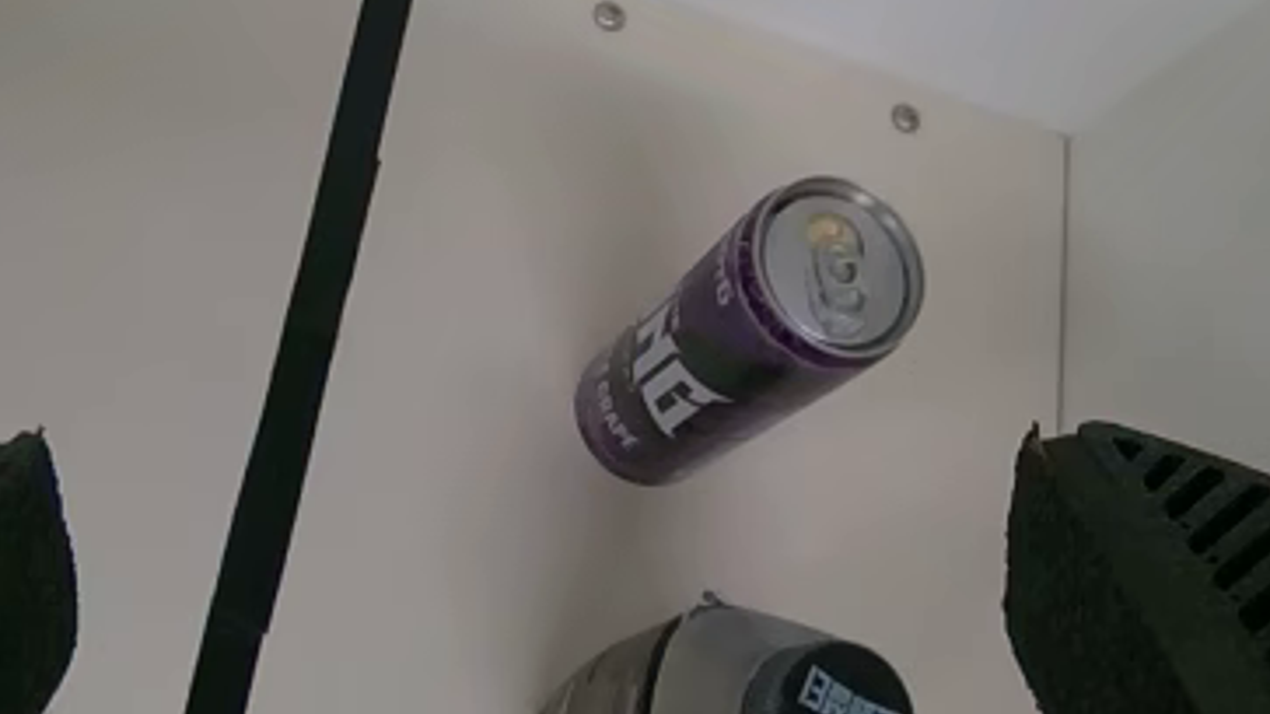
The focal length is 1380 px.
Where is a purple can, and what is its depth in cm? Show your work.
Position in the image: (802, 295)
Edge pixels: (700, 260), (790, 410)
Apparent size = √((790 − 700)² + (410 − 260)²) = 175 px
True size ≈ 5.2 cm
Depth = focal length × true size / apparent size = 1380 × 5.2 / 175 = 41.0 cm
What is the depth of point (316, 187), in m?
0.500
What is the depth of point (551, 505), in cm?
49.5
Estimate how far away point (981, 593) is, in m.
0.547
